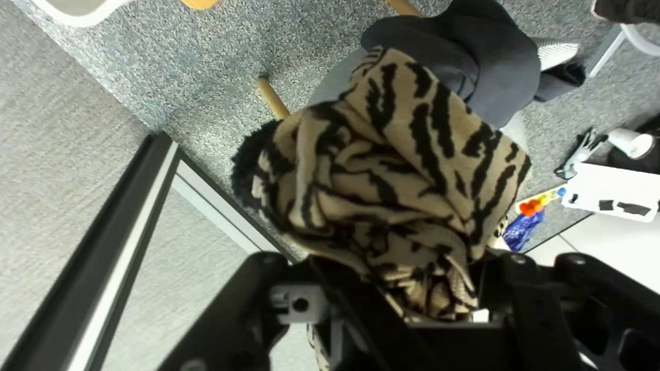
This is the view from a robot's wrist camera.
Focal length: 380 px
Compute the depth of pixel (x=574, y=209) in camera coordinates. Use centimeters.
161.6

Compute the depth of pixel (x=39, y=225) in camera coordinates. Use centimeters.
122.2

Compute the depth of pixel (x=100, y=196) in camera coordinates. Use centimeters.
121.7

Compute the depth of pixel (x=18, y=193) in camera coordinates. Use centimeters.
116.0

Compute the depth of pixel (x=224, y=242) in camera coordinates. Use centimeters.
137.3

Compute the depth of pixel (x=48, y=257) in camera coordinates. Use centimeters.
128.7

